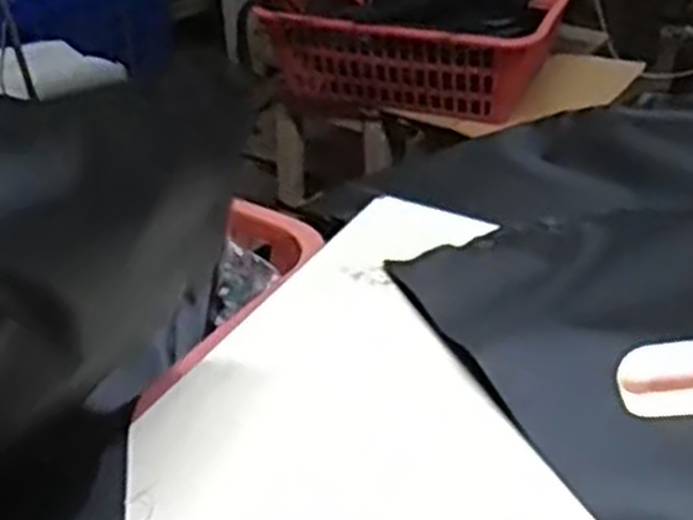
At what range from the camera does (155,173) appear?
429 millimetres

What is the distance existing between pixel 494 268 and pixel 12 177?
0.36m

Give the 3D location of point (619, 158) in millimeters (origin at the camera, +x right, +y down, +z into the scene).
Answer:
(250, -93, 894)

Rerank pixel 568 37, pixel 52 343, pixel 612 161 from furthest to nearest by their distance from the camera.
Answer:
pixel 568 37, pixel 612 161, pixel 52 343

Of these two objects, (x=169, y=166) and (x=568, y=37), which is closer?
(x=169, y=166)

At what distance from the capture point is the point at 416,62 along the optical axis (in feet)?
4.70

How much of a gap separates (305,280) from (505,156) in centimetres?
37.1

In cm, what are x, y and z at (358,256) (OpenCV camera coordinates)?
(0.8, -0.2, 65.3)

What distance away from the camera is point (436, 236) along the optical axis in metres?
0.67

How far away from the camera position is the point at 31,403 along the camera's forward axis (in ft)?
1.34

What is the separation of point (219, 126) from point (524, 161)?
1.711 ft

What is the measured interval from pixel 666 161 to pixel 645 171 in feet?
0.07

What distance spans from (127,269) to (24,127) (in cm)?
9.3

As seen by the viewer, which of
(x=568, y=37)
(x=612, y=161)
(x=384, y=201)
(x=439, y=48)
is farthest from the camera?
(x=568, y=37)

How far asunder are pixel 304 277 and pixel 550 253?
0.541 feet

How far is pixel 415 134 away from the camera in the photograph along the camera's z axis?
1524mm

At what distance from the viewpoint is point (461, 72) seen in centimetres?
142.0

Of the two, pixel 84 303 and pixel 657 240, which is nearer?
pixel 84 303

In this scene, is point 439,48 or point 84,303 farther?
point 439,48

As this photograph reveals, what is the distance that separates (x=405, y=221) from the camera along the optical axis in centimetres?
68.3

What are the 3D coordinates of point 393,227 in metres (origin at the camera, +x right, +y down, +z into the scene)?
(0.033, -0.022, 0.675)

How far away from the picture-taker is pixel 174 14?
89.06 inches

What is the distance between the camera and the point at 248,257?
0.74 m
